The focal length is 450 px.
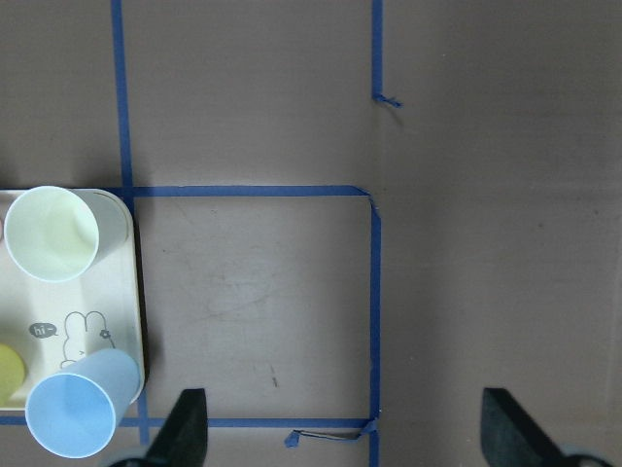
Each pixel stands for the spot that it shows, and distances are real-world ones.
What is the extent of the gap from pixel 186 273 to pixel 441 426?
304 millimetres

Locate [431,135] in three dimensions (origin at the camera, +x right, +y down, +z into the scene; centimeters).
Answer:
(11.1, -9.4, 42.5)

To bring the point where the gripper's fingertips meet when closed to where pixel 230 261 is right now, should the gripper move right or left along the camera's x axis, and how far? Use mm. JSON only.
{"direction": "left", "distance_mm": 94}

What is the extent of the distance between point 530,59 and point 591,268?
0.208 metres

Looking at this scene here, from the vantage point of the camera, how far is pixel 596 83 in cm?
41.6

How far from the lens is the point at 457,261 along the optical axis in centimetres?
44.0

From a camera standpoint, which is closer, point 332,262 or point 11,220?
point 11,220

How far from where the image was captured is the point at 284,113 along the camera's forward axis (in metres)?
0.424

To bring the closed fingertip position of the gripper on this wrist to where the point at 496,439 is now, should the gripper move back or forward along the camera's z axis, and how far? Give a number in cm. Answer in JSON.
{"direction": "back", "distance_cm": 2.7}

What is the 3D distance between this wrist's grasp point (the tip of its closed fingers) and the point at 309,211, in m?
0.288

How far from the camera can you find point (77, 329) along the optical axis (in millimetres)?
456

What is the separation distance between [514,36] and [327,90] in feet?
0.585

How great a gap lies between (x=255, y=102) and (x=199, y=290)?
0.625 ft

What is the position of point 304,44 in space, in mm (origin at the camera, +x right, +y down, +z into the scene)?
(-8, -176, 416)

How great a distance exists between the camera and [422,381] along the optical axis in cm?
45.8

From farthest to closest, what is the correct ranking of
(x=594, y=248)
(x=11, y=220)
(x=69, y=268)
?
(x=594, y=248)
(x=69, y=268)
(x=11, y=220)

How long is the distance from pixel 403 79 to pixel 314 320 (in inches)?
9.71

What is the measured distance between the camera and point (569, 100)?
1.374 feet

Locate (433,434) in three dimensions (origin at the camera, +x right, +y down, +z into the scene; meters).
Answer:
(0.125, 0.206, 0.466)

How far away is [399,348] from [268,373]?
135mm

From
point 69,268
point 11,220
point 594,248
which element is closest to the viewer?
point 11,220

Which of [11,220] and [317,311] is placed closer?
[11,220]

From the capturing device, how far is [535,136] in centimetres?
42.3

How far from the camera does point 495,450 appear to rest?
134mm

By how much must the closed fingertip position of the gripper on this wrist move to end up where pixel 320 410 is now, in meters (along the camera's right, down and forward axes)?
(-0.005, 0.122, 0.304)

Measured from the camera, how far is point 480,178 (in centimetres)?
42.9

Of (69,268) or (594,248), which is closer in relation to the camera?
(69,268)
